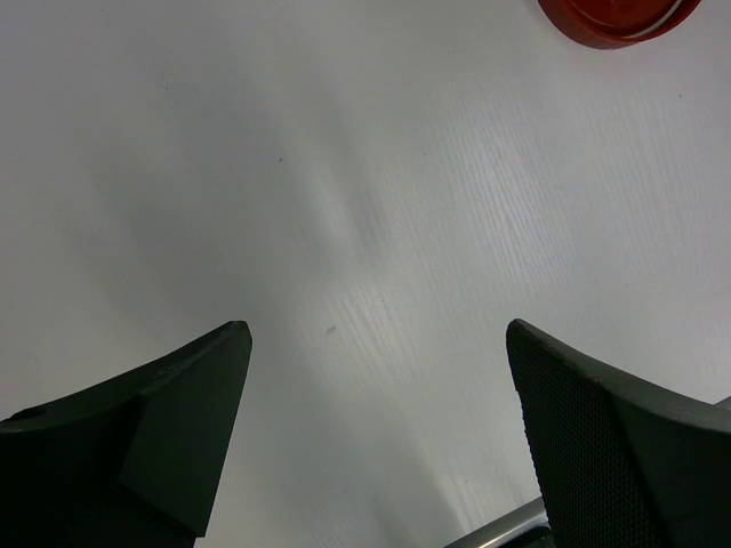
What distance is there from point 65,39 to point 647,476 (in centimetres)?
29.6

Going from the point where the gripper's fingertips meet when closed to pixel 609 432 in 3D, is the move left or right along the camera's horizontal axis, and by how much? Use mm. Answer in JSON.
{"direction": "right", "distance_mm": 43}

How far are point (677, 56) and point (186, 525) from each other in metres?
0.37

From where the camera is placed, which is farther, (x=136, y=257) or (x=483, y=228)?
(x=483, y=228)

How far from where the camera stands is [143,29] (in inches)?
9.10

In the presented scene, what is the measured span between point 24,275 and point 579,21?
34.8 centimetres

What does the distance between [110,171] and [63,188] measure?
2.6 cm

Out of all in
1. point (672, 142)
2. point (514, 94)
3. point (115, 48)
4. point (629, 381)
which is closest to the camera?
point (629, 381)

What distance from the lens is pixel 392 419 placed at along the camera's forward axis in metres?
0.30

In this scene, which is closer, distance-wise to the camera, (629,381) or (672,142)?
(629,381)

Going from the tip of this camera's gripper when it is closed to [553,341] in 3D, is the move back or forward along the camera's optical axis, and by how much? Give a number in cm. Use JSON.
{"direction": "back", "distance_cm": 3.1}

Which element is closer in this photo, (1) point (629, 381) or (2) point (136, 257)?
(1) point (629, 381)

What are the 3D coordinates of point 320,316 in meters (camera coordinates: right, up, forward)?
(-0.032, -0.026, 0.279)

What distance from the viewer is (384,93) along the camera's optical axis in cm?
25.9

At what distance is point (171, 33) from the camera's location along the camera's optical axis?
0.768 feet

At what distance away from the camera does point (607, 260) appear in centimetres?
30.8

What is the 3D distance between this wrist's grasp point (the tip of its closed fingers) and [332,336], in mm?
137

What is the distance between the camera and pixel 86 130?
0.773 ft

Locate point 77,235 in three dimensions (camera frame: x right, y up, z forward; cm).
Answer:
(-16.3, 2.2, 24.5)

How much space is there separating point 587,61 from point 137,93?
267mm

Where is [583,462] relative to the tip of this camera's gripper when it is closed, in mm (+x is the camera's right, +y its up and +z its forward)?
(44, -21, -56)

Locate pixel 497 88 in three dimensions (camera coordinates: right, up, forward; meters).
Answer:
(0.077, 0.114, 0.271)

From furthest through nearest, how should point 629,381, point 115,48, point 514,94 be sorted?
point 514,94
point 115,48
point 629,381

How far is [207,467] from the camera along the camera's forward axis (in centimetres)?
11.4

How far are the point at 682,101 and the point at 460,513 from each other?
32.6cm

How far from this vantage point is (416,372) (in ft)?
0.98

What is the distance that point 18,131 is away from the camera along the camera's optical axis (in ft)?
0.76
